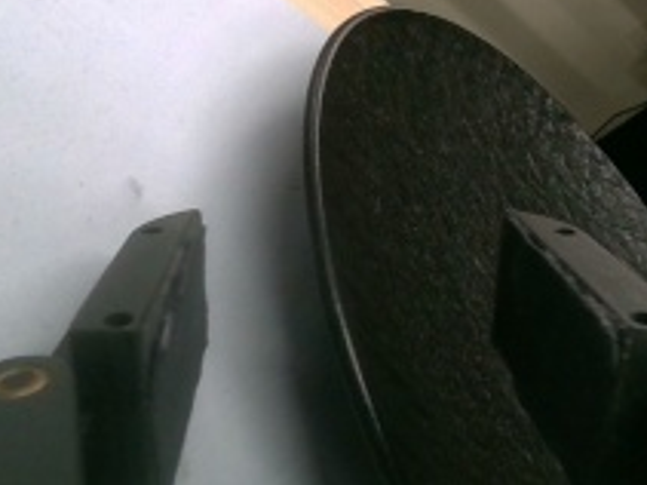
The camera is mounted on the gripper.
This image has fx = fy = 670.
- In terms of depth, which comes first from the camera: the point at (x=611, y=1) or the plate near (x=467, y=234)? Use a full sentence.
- For the point at (x=611, y=1) versus the plate near (x=467, y=234), closer to the camera is the plate near (x=467, y=234).
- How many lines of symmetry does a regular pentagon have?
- A regular pentagon has five lines of symmetry.
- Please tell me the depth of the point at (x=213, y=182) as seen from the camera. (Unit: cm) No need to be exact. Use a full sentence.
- From where the picture was taken, the point at (x=213, y=182) is about 13 cm away.
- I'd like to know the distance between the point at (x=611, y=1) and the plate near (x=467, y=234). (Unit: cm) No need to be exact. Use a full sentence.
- The segment joining the point at (x=611, y=1) and the plate near (x=467, y=234) has a length of 154 cm.
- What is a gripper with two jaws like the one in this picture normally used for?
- It is normally used for grasping and holding objects so they can be moved.
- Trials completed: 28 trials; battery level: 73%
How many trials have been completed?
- 28 trials have been completed.
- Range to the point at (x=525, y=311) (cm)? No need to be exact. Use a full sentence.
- Seen from the camera, the point at (x=525, y=311) lies at a depth of 9 cm.
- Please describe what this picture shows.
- A large, dark, rounded object with a textured surface and a thin rim is seen close up between two dark gripper jaws, above a pale surface.
